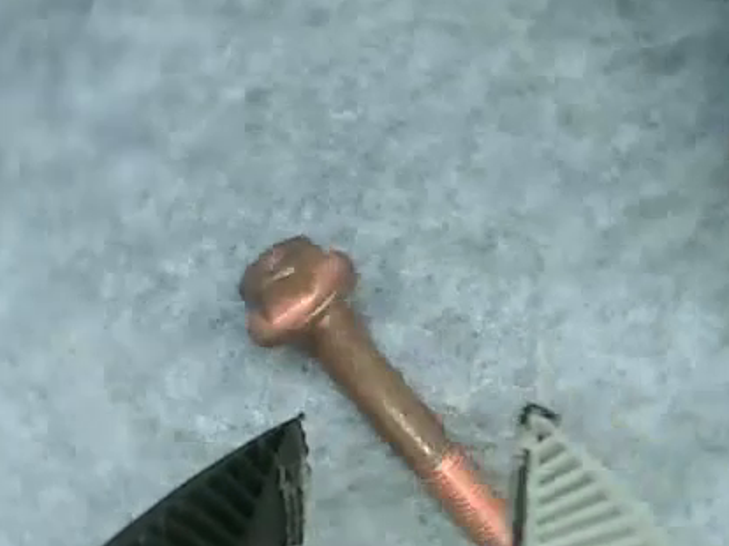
The distance from the camera to the point at x=280, y=479 is 11.7cm.
The camera depth at the grey carpet at x=32, y=117 is 13.1cm.
Of the pair the point at x=564, y=476 and the point at x=247, y=282, the one farther out is the point at x=247, y=282.
The point at x=456, y=413 sits 14.8cm from the camera.
Between the point at x=247, y=282 and the grey carpet at x=32, y=117, the distance is 4.4cm.
The camera is separated from the point at x=508, y=184 by 13.3cm.
